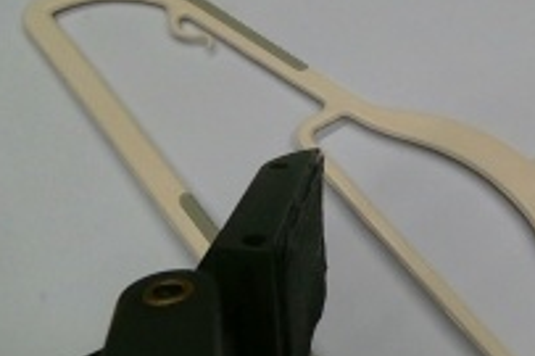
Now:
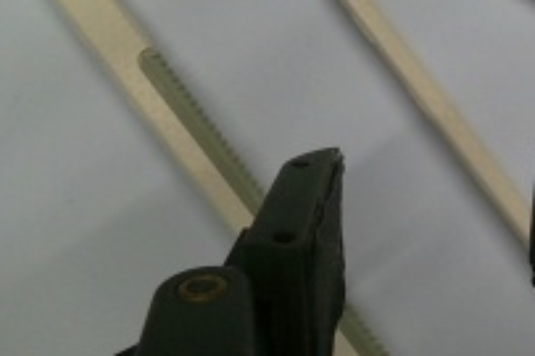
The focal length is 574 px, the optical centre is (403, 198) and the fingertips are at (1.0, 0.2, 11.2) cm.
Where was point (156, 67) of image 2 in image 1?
[190, 203]
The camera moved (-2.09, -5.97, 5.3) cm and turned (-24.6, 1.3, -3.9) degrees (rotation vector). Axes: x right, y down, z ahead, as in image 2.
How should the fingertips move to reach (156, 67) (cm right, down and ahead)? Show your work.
Same point in image 1: (190, 203)
Lens distortion: small
Corrected for the turn = (190, 203) rotated by (24.6, -1.3, 3.9) degrees = (161, -77)
Shift in y = -77 - 67 = -144 px
Pixels from centre = -77 - 198 = -275 px
Depth = (focal length · move down - pixels from centre · move ahead) / shift = (574 · (-5.97) - (-275) · 5.3) / (-144) = (-3426.78 - (-1457.5)) / (-144) = -1969.28 / (-144) = 13.7 cm
Right of the camera = (x - centre x) · depth / focal length = (156 - 403) · 13.7 / 574 = -5.9 cm
Down from the camera = (y - centre y) · depth / focal length = (67 - 198) · 13.7 / 574 = -3.1 cm
Offset = (right, down, depth) - fingertips = (-5.9, -3.1, 13.7) - (1.0, 0.2, 11.2) = (-6.9, -3.3, 2.5) cm
Between the fingers? no
